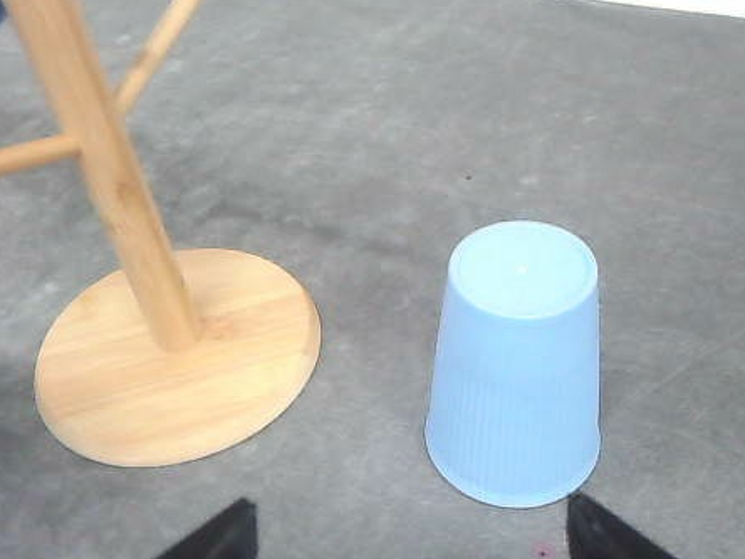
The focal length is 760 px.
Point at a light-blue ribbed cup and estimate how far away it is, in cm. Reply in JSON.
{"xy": [512, 427], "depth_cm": 30.6}
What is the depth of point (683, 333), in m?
0.406
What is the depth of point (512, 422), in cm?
30.4
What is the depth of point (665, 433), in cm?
36.3
